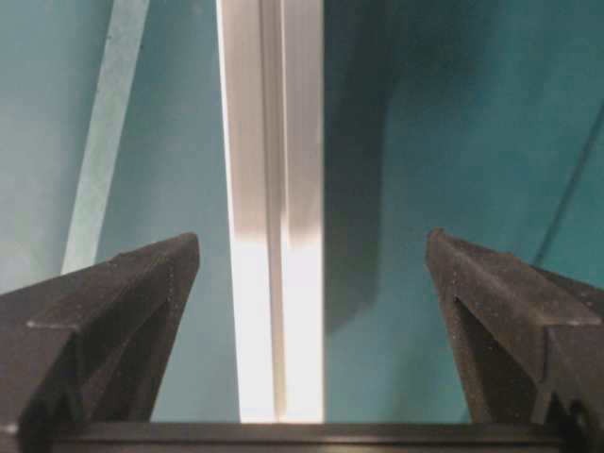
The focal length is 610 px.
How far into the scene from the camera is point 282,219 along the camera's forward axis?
19.4cm

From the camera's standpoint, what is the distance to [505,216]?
0.257 m

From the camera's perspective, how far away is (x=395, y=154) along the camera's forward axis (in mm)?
244

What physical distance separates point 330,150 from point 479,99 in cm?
6.1

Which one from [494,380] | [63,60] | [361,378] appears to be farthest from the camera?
[361,378]

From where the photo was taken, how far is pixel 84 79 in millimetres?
225

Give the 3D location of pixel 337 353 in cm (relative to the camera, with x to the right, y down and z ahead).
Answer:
(1.7, 5.3, 27.4)

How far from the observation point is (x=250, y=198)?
18.6 cm

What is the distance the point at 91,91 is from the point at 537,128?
173 mm

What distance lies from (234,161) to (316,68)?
36 millimetres

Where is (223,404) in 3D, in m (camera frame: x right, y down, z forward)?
(-0.034, 0.077, 0.278)

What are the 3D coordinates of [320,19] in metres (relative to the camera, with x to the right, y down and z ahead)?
(0.006, -0.060, 0.171)

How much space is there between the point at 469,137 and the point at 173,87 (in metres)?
0.117

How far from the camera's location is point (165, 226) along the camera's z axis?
0.809ft

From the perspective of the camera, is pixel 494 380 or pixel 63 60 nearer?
pixel 494 380

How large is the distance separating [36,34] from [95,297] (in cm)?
15.5

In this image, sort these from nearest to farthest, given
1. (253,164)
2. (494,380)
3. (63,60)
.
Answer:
(494,380), (253,164), (63,60)

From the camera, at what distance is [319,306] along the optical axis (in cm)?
20.2

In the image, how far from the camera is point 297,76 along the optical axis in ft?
0.576

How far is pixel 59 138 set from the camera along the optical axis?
0.232 m

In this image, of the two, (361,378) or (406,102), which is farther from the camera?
(361,378)

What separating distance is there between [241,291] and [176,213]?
0.063 metres

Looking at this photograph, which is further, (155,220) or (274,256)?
(155,220)
